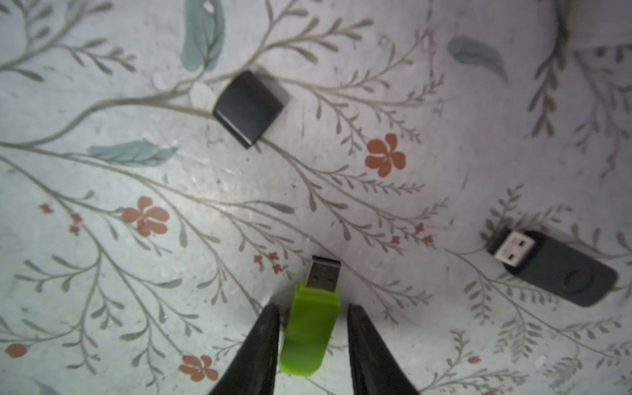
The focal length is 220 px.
How wide do my fingers need to spread to hold the loose black cap at (248, 107), in millimeters? Answer in JSON.
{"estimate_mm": 17}

Let me know whether the lime-green usb drive at (309, 329) exceeds 44 mm in width. Answer in JSON.
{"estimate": false}

Determine the length of the lime-green usb drive at (309, 329). Give it in millimeters. Answer in JSON.
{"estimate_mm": 52}

Find the depth of the black swivel drive at (554, 266). Give it in millimeters. Answer in JSON.
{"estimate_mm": 86}

Estimate the camera's range to the lime-green usb drive at (309, 329). Give it in millimeters. Answer in JSON.
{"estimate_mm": 89}

How far are the loose black cap at (248, 107) and the lime-green usb drive at (309, 329) from each other, in millimeters? Answer in JSON.
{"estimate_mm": 80}

distance from camera to the loose black cap at (248, 107), in millimeters? Answer in JSON.
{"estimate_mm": 65}

